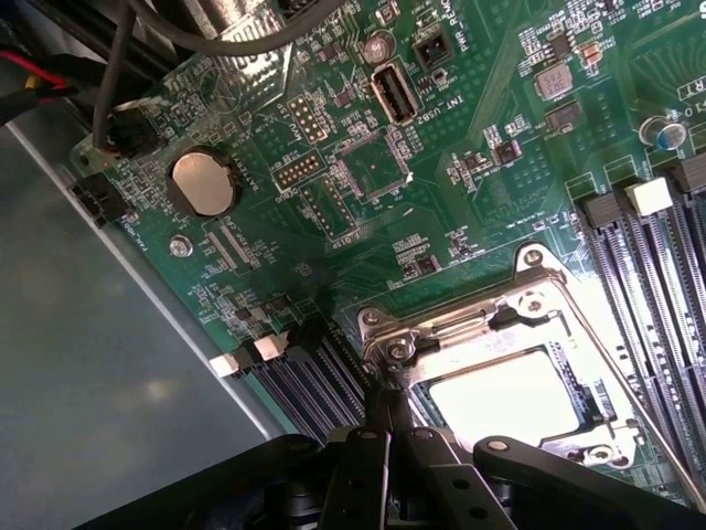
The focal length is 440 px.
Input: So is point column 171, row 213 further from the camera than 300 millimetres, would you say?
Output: no
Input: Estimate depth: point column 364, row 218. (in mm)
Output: approximately 135 millimetres
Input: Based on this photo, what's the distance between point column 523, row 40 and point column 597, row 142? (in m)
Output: approximately 0.033 metres
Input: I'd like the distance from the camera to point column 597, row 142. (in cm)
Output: approximately 11.3 centimetres
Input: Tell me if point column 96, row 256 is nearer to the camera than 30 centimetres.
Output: yes
